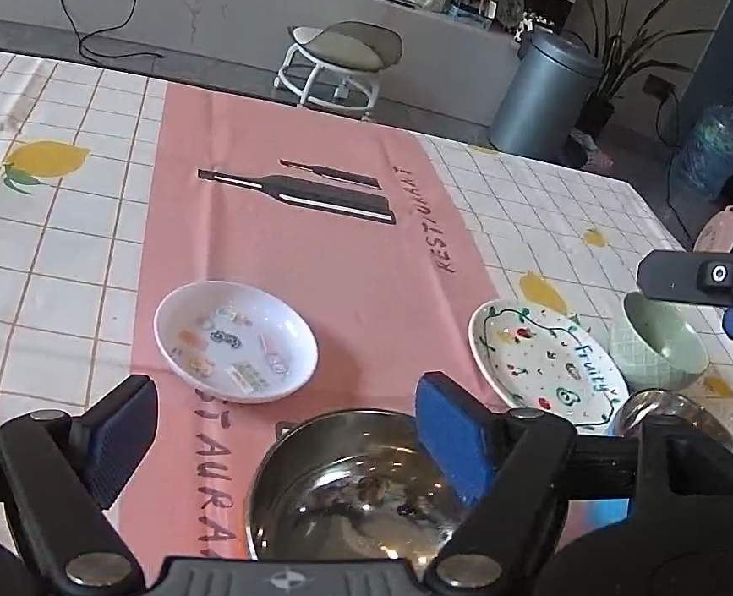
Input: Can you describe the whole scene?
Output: A gripper's jaws reach over a table covered with a checked, lemon-patterned cloth and a pink runner printed with bottles. Several dishes sit on the table, including a shiny metal bowl, decorated white dishes and a pale green bowl. Behind the table are a stool, a bin and a plant.
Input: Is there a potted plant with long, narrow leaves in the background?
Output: Yes, a plant with long, narrow leaves stands in the background.
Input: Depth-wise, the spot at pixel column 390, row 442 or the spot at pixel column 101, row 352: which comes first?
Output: The spot at pixel column 390, row 442
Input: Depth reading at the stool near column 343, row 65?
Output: ~1531 millimetres
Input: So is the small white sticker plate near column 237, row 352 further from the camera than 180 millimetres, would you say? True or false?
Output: True
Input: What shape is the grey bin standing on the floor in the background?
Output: The grey bin is cylindrical.
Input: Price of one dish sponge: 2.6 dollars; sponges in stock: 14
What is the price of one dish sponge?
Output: 2.6 dollars
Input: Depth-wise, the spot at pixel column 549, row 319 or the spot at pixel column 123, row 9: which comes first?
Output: The spot at pixel column 549, row 319
